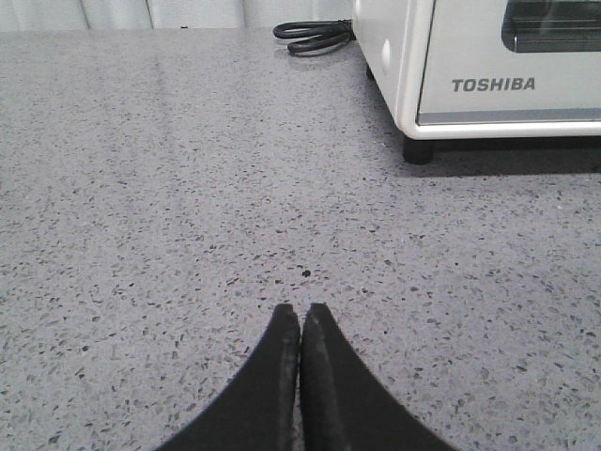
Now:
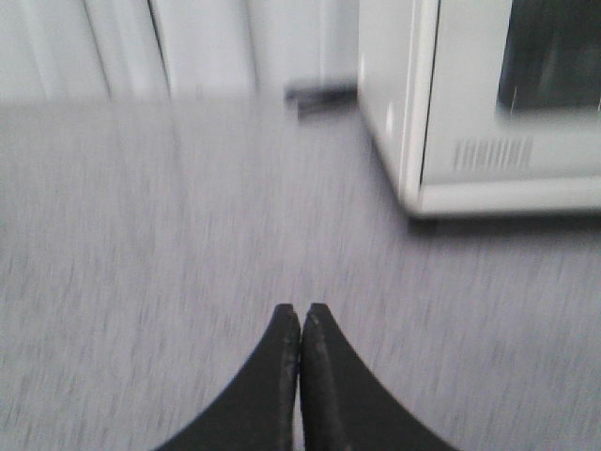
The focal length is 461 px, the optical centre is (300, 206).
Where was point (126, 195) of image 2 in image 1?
[106, 126]
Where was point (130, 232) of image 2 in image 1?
[111, 162]
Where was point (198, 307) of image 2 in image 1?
[183, 235]
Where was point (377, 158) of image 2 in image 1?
[372, 95]
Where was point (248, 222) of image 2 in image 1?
[235, 154]
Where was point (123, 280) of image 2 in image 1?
[103, 208]
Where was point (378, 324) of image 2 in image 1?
[371, 253]
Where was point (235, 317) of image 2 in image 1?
[221, 244]
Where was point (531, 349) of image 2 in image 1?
[526, 278]
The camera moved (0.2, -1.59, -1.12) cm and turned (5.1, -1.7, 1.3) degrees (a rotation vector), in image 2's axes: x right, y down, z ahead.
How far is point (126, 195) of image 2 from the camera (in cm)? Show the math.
In image 1: (106, 126)
Lens distortion: small
Without the rotation = (106, 126) rotated by (-5.1, 1.7, -1.3) degrees = (123, 173)
Shift in y = 173 - 195 = -22 px
Pixels from centre = 173 - 206 = -33 px
Depth = (focal length * move down - pixels from centre * move ahead) / shift = (461 * (-1.59) - (-33) * (-1.12)) / (-22) = (-732.99 - 36.96) / (-22) = -769.95 / (-22) = 35.0 cm
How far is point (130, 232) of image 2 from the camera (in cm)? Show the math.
In image 1: (111, 162)
Lens distortion: small
Without the rotation = (111, 162) rotated by (-5.1, 1.7, -1.3) degrees = (127, 208)
Shift in y = 208 - 232 = -24 px
Pixels from centre = 208 - 206 = 2 px
Depth = (focal length * move down - pixels from centre * move ahead) / shift = (461 * (-1.59) - 2 * (-1.12)) / (-24) = (-732.99 - (-2.24)) / (-24) = -730.75 / (-24) = 30.4 cm
